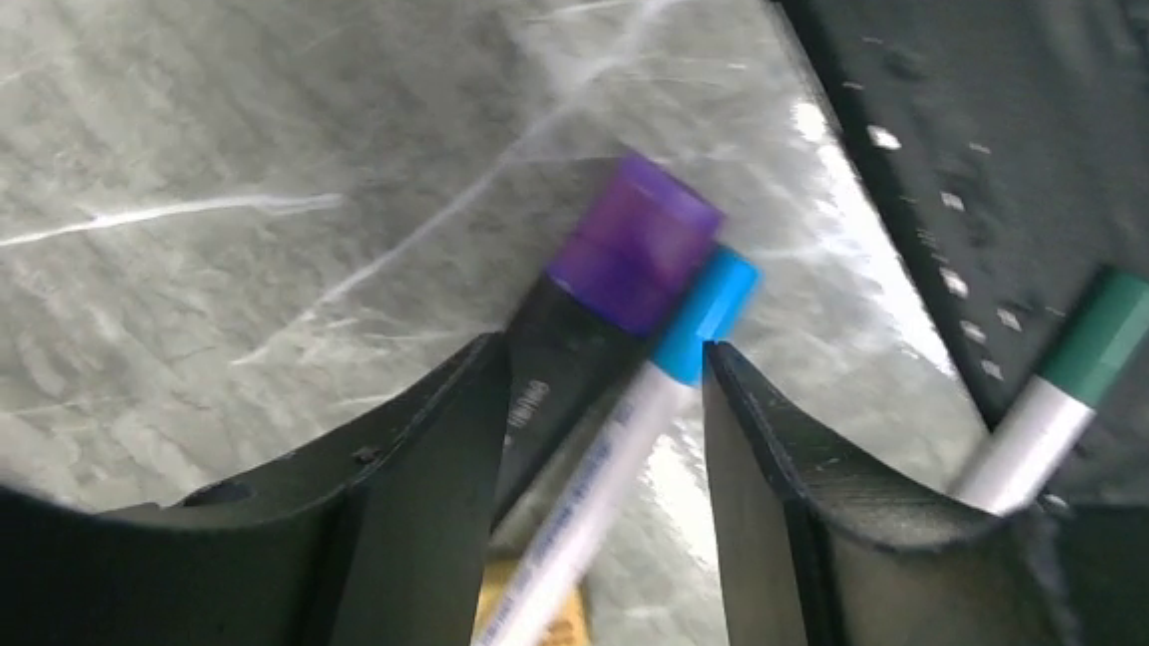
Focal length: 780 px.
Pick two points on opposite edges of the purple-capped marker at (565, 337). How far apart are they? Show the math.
Actual span ≈ 2.9 cm
Edges: (521, 306), (625, 378)
Apparent span = √((625 - 521)² + (378 - 306)²) = 126 px
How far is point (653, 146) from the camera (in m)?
0.175
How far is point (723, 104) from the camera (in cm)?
17.3
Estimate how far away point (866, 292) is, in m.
0.184
